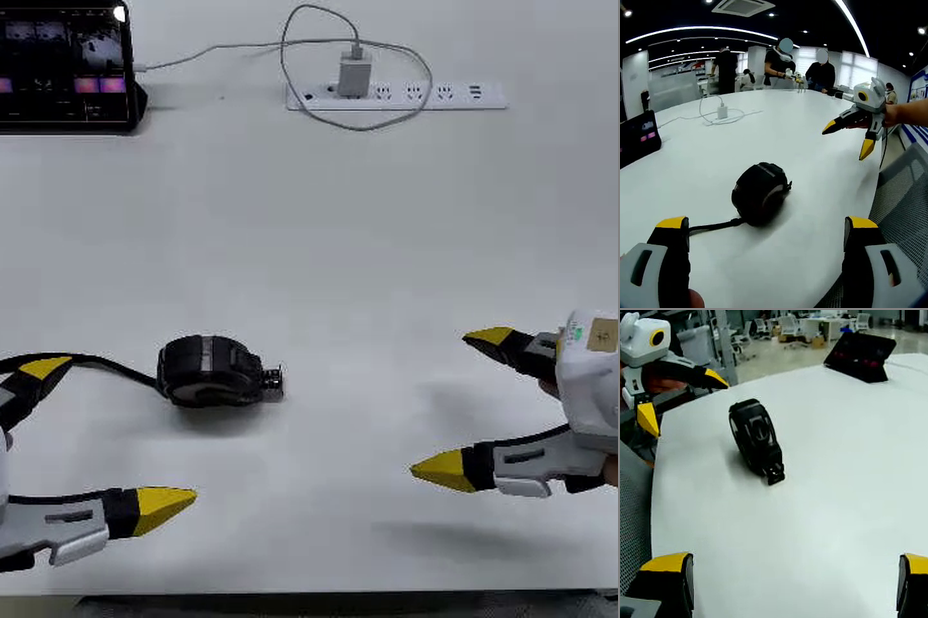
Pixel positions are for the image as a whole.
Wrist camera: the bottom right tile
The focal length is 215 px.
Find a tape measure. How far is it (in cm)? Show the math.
Pixel: (758, 437)
Edge pixels: (743, 401), (771, 485)
Span in pixels = √((771 - 743)² + (485 - 401)²) = 89 px
True span ≈ 11.2 cm
Distance from the camera = focal length · true span / span in pixels = 215 · 11.2 / 89 = 27.1 cm
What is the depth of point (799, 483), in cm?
26.1
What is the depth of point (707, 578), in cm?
16.7
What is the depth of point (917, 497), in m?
0.226
